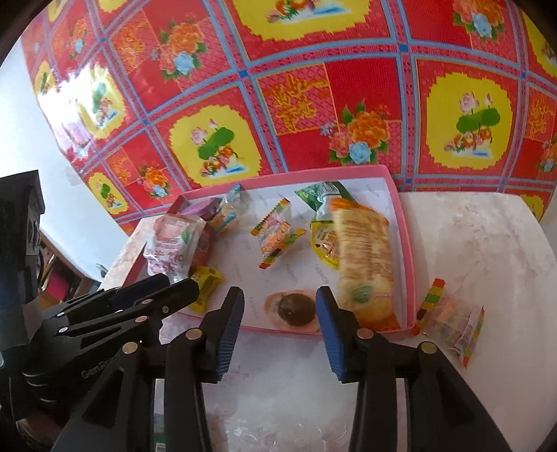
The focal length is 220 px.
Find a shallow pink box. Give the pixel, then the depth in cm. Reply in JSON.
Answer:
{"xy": [409, 260], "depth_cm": 13.0}

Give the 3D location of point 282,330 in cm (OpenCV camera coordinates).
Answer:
(0.2, 6.6, 12.7)

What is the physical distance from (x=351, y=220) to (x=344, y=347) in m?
0.105

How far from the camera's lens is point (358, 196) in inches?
8.98

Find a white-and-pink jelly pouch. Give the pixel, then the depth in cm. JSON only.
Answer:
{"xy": [170, 246], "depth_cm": 20.5}

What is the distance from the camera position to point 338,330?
3.04 inches

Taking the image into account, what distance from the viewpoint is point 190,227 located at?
20.8 cm

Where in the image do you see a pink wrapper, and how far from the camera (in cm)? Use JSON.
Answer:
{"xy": [294, 310], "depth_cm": 15.0}

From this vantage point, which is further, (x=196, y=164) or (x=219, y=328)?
(x=196, y=164)

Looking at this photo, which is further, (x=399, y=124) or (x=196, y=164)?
(x=196, y=164)

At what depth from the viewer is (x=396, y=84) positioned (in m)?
0.144

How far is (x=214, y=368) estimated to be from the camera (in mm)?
61

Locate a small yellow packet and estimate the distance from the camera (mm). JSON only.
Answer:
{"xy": [206, 286], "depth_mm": 190}

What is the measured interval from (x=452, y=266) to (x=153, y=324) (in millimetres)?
216

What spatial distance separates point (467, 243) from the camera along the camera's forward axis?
0.145 metres

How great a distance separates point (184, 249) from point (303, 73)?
20.0cm

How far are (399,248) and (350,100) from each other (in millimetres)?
140

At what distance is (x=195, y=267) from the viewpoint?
204 mm

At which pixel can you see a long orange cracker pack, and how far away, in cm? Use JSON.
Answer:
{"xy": [366, 260], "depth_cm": 13.9}

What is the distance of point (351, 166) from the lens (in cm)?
21.9

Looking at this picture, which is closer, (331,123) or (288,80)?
(288,80)

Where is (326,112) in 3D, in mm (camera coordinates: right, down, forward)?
(45, -109, 186)
